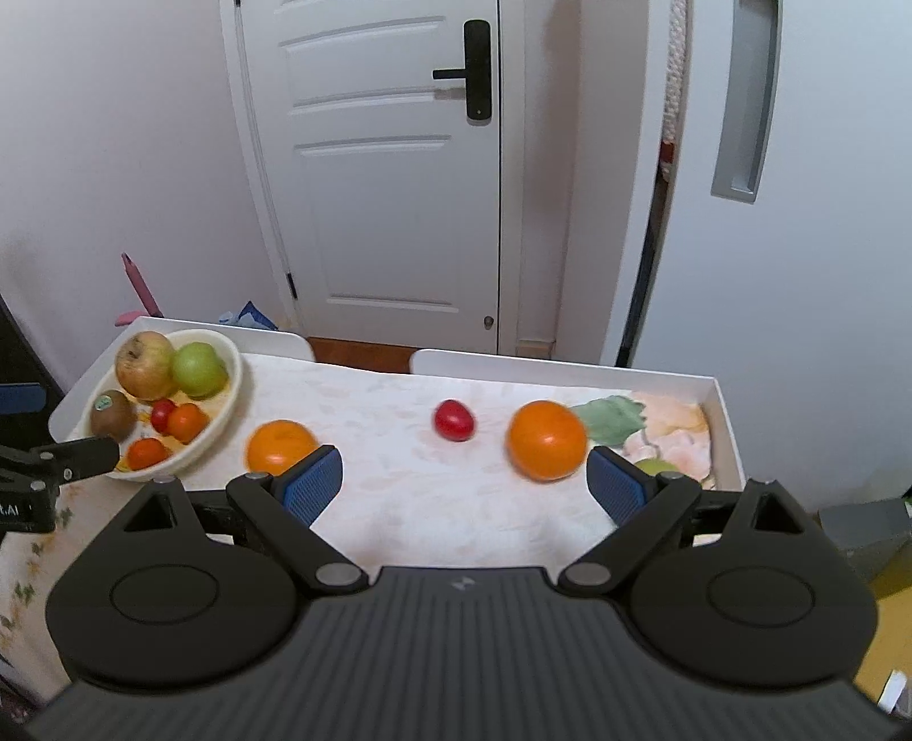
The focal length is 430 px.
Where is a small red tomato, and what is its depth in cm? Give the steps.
Pixel: (454, 423)
Edge pixels: (435, 411), (474, 431)
Apparent size = sqrt((474 - 435)**2 + (431 - 411)**2) = 44 px
Real size ~ 3.5 cm
Depth = focal length * real size / apparent size = 430 * 3.5 / 44 = 34.2 cm
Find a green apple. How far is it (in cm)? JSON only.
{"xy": [198, 371], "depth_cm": 34.2}
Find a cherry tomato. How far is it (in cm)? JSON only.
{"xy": [147, 451], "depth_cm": 27.7}
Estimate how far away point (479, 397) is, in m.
0.36
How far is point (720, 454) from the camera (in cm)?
28.4
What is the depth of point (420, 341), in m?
1.53
